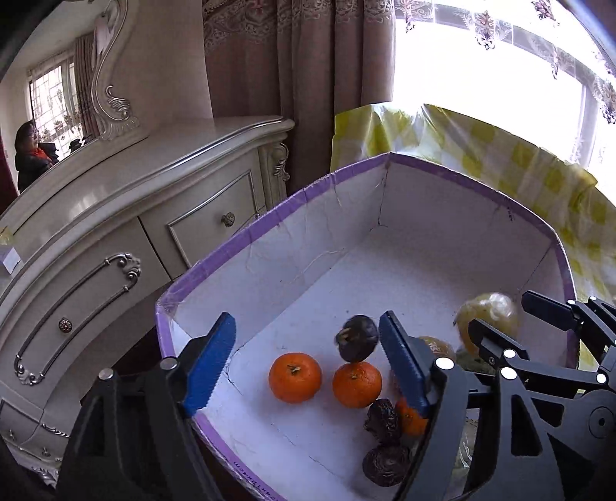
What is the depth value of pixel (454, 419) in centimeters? approx. 4.4 cm
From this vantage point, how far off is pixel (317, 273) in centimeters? approx. 27.4 cm
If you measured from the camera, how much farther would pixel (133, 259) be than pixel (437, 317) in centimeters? approx. 8.1 cm
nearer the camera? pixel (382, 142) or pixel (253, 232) pixel (253, 232)
